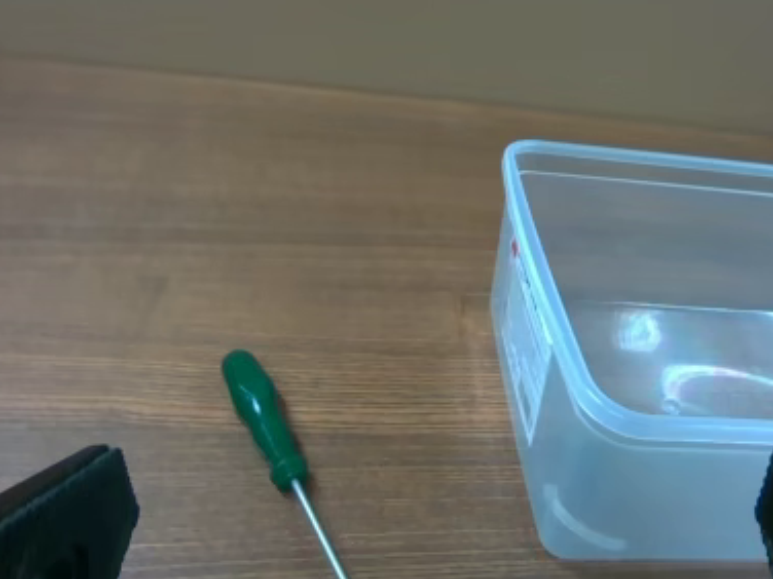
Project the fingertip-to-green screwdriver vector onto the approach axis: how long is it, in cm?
Close to 15.8 cm.
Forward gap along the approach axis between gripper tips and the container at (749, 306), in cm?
About 27.5 cm.
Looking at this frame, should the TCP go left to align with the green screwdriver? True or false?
true
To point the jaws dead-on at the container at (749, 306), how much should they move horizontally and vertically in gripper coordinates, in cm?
The gripper should go 17.9 cm right and 13.9 cm down.
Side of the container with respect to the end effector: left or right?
I'm going with right.
